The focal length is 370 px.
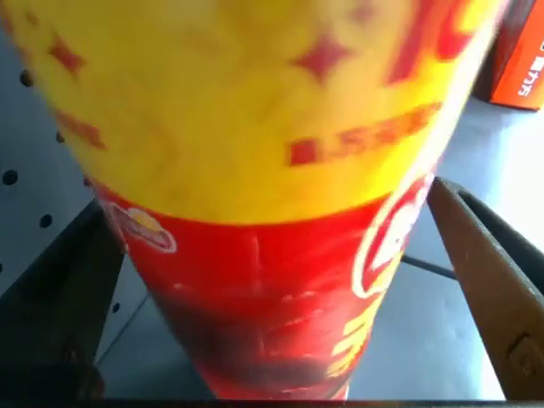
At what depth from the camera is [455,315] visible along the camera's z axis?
201mm

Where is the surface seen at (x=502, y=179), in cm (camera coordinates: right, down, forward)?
(16.4, -1.7, 27.0)

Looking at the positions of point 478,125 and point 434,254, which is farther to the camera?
point 478,125

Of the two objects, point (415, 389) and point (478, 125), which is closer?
point (415, 389)

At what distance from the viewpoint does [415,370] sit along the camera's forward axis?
0.596ft

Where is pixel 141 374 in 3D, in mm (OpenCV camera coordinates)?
(-68, 88, 186)

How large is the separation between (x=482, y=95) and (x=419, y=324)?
23.9cm

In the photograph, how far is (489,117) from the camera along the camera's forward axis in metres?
0.321

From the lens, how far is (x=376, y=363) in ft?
0.606

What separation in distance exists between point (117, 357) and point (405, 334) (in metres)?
0.152

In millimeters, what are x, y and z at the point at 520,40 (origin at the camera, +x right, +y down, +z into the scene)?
(191, -126, 293)

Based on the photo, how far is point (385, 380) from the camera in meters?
0.179

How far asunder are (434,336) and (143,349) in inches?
6.05

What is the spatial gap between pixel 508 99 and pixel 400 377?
0.866 ft

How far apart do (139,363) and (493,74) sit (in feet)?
1.178

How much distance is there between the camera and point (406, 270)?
0.222 metres

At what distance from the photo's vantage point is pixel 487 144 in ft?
0.975

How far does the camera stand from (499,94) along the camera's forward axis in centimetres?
32.3

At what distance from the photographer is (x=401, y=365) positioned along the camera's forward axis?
7.22 inches

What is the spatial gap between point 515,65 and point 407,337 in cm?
24.5
